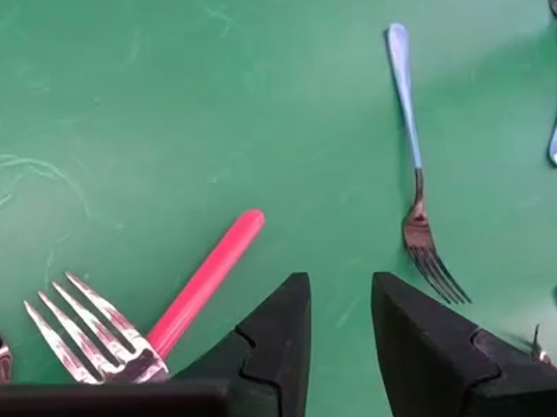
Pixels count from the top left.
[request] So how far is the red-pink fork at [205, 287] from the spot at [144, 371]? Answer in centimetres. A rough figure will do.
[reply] The distance is about 4 cm.
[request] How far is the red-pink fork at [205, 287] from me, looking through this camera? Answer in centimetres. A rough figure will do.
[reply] 20 cm or so.
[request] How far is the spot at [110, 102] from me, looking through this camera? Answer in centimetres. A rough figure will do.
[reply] I'd estimate 21 cm.
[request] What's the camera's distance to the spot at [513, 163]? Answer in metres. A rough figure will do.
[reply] I'd estimate 0.37 m.
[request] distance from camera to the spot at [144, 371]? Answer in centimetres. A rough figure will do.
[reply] I'd estimate 17 cm.
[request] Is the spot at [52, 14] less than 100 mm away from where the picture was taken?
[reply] no
